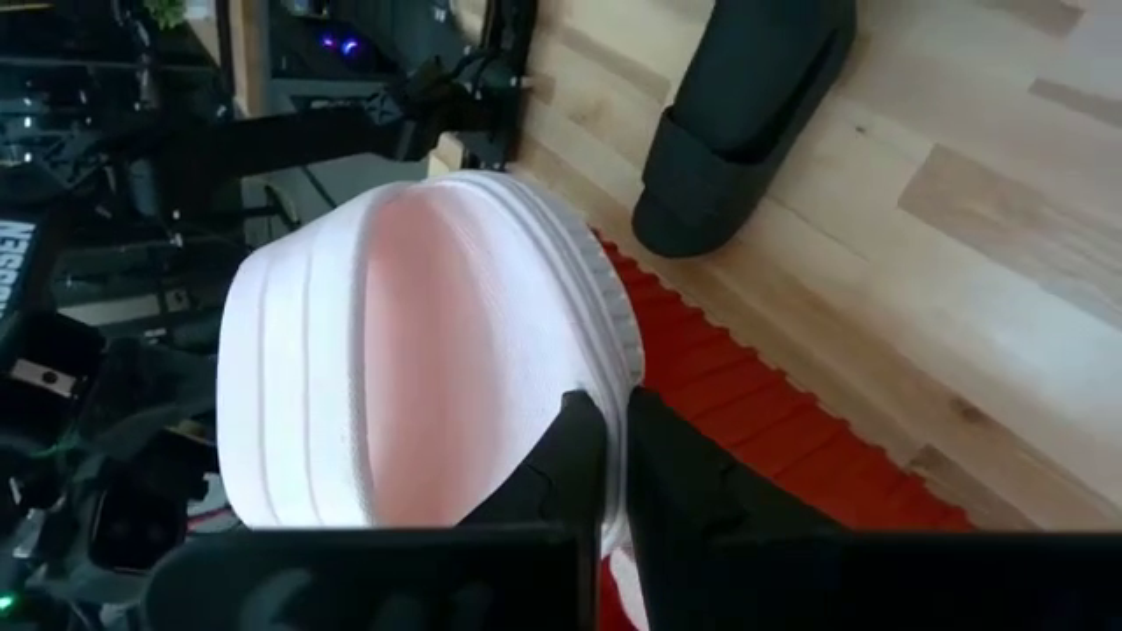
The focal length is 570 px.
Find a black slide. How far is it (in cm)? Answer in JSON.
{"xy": [777, 42], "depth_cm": 38.0}
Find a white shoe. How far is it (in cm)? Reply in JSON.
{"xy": [426, 314], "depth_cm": 14.6}
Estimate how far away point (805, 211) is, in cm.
44.6
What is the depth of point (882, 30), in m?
0.378
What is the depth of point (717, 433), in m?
0.366
